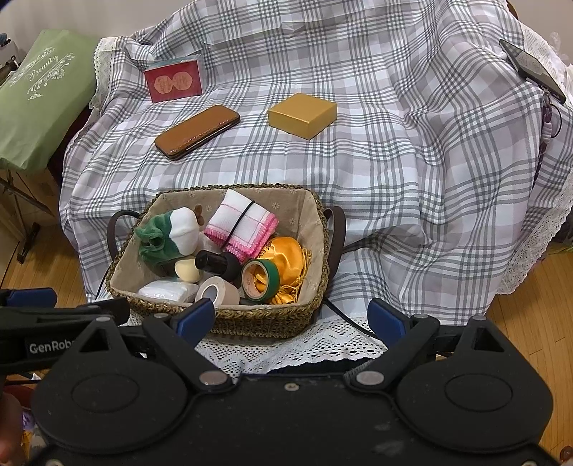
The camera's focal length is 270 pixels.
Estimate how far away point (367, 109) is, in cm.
44.6
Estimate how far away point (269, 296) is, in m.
0.293
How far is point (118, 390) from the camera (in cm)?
4.3
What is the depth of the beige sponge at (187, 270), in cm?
32.0
